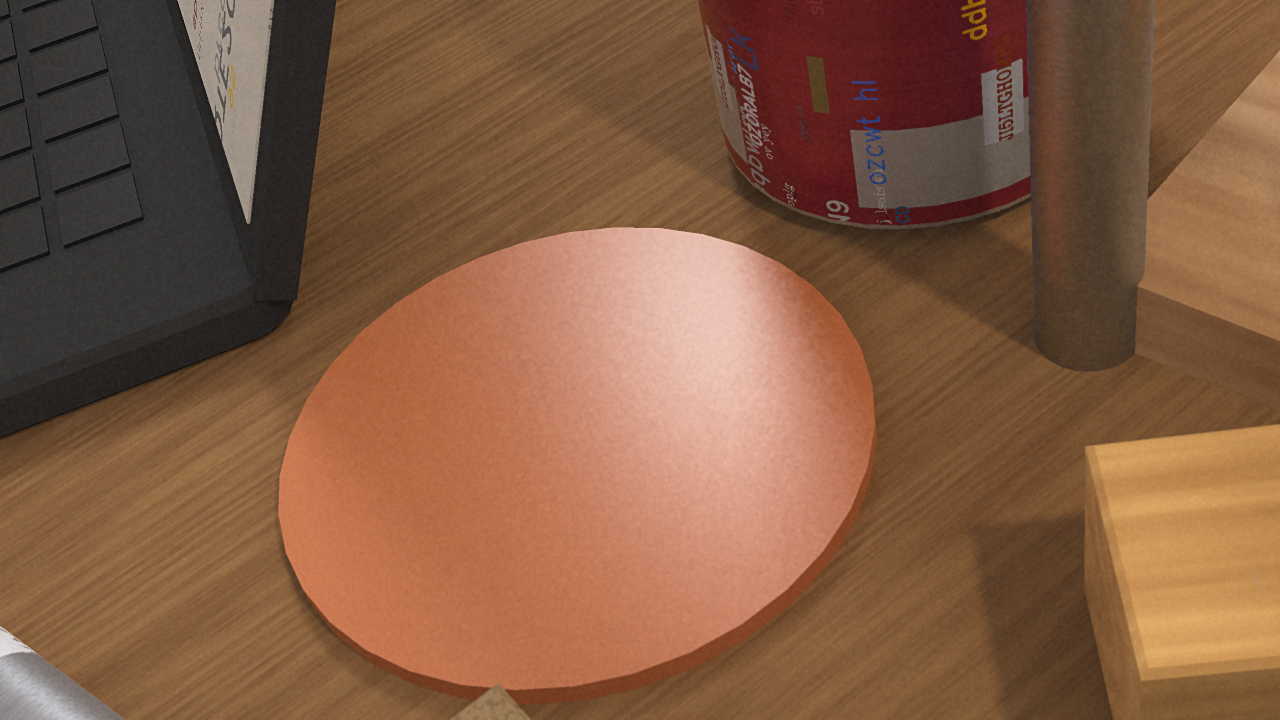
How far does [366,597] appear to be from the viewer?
0.266m

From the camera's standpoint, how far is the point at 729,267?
304 millimetres

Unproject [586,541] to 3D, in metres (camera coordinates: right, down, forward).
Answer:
(-0.008, 0.028, 0.266)

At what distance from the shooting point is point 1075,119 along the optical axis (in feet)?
0.790

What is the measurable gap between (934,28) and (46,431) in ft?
0.572

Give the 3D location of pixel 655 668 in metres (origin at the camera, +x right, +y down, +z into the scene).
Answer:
(0.002, 0.045, 0.248)

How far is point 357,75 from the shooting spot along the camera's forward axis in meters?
0.375

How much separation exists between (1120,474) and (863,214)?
0.312ft

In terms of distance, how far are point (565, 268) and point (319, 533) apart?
69 millimetres

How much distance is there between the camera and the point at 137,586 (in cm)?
28.2

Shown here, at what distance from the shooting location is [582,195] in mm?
332

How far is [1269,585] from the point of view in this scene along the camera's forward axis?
0.668ft

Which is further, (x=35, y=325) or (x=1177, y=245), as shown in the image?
(x=35, y=325)

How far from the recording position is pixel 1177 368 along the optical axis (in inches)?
10.76

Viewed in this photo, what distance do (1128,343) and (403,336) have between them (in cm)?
12.6

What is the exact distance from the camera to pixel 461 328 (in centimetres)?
30.5

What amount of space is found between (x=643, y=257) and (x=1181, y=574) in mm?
130

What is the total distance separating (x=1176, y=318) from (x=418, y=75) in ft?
0.583

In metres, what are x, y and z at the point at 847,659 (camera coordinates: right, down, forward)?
(0.030, 0.044, 0.247)

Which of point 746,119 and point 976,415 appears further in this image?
point 746,119
